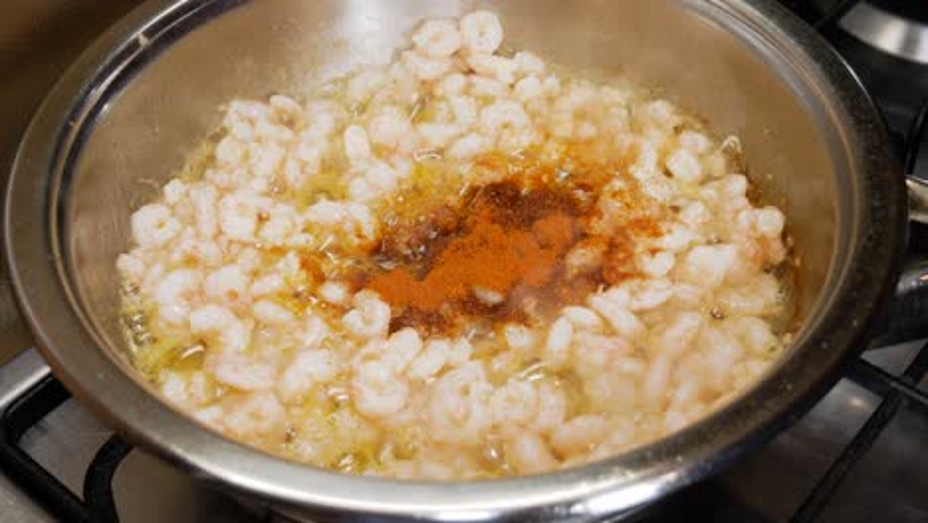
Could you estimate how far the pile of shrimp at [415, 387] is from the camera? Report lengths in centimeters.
Approx. 44.9 centimeters.

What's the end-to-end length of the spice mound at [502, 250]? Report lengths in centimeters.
Approx. 9.7 centimeters.

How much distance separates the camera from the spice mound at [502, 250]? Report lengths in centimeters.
Approx. 48.4 centimeters.

